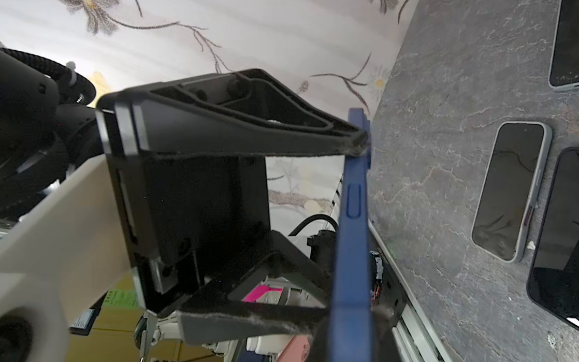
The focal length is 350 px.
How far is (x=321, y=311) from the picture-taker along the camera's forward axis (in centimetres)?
15.8

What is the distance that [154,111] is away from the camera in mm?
134

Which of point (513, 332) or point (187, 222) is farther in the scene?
point (513, 332)

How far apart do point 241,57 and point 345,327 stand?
0.769 metres

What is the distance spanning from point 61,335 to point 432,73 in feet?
2.020

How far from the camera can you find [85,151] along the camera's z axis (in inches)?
7.75

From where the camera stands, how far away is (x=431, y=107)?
22.66 inches

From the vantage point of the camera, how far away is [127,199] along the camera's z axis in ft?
0.522

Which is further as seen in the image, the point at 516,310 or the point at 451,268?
the point at 451,268

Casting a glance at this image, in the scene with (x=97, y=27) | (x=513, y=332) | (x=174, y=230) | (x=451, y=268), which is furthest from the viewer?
(x=97, y=27)

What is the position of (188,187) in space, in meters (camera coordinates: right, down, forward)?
(-0.043, 0.002, 0.169)

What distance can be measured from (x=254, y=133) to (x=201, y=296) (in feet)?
0.288

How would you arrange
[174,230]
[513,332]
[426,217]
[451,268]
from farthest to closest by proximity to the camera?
[426,217], [451,268], [513,332], [174,230]

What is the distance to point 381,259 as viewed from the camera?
0.619 meters

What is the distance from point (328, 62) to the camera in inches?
31.31

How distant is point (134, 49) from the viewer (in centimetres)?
75.0

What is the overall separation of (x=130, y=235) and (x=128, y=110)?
56 mm

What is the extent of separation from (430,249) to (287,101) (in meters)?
0.433

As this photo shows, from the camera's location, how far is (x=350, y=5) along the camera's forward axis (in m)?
0.750

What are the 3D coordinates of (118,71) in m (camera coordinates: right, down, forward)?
(-0.336, -0.212, 0.764)

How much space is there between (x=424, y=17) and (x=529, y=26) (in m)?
0.305

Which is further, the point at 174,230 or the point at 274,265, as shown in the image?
the point at 274,265

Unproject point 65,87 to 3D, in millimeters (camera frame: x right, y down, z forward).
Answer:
(-114, -47, 203)
